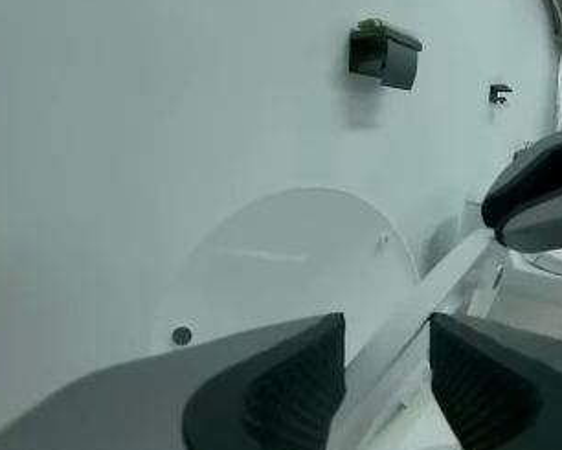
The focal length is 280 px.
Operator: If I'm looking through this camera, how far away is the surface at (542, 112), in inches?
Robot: Approximately 84.9 inches.
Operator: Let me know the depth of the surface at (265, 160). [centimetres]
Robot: Roughly 55.6 centimetres.
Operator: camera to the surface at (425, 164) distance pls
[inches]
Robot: Roughly 34.7 inches from the viewpoint.
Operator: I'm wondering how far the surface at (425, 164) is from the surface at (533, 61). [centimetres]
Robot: Best guess: 225.2 centimetres.
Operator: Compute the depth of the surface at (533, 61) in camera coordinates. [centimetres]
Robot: About 153.6 centimetres.
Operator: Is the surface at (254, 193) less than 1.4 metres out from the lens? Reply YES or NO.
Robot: YES.
